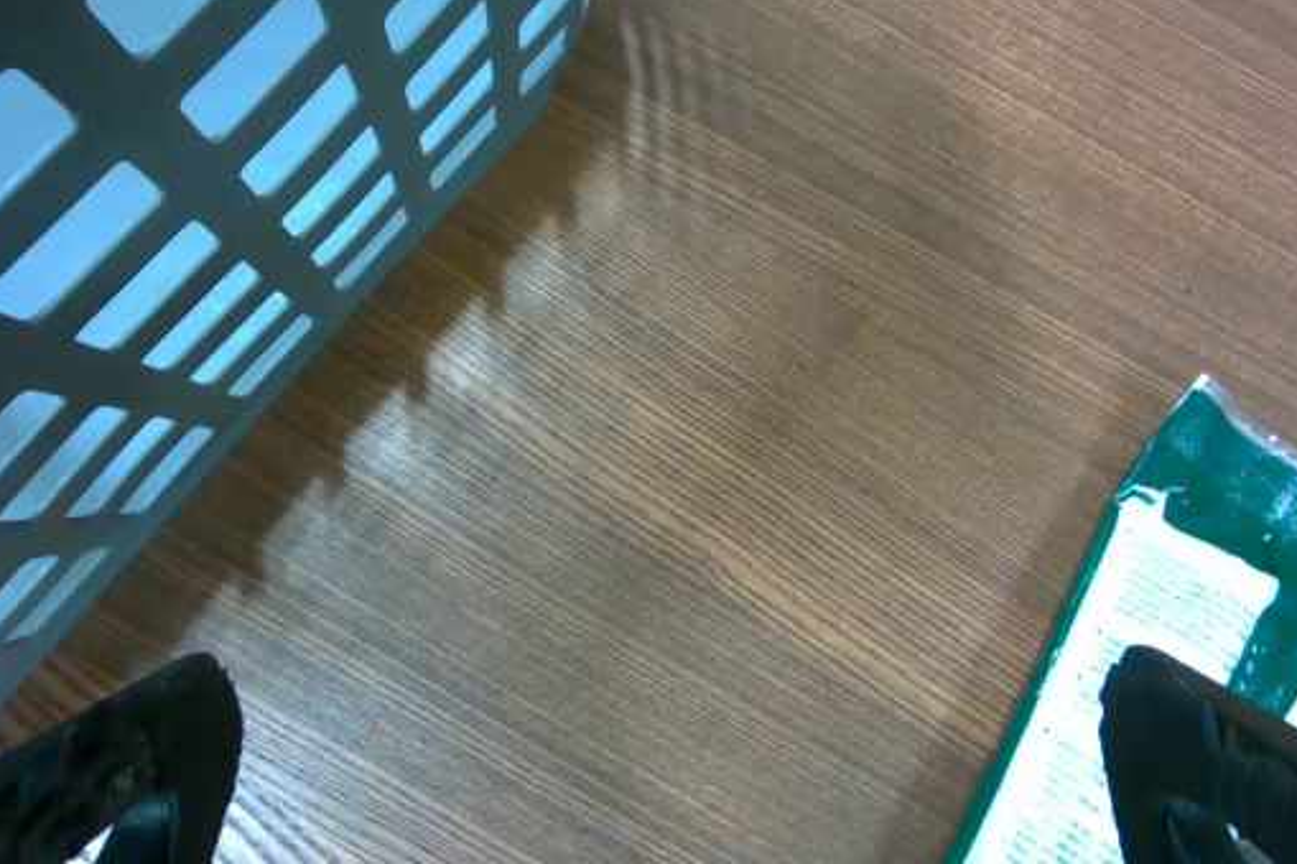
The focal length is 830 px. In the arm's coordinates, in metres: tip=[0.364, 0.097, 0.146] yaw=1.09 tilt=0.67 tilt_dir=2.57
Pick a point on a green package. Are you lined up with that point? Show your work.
Green package: at (1257, 572)
Spot straight below the gripper: (632, 627)
Offset right in the picture ~ 0.195 m
Offset up in the picture ~ 0.017 m
Picture right, in the arm's axes = (cos(yaw), sin(yaw)) = (cos(1.09), sin(1.09)) = (0.462, 0.887)
Picture up, in the arm's axes = (-sin(yaw), cos(yaw)) = (-0.887, 0.462)
Move = offset right * picture right + offset up * picture up = 0.195 * (0.462, 0.887) + 0.017 * (-0.887, 0.462) = (0.075, 0.181) m
Goal = tip + move = (0.364, 0.097) + (0.075, 0.181) = (0.439, 0.278) m
Length of the move = sqrt(0.075**2 + 0.181**2) = 0.196 m
Lined up (within 0.02 m)? 0.196 >= 0.02, so no
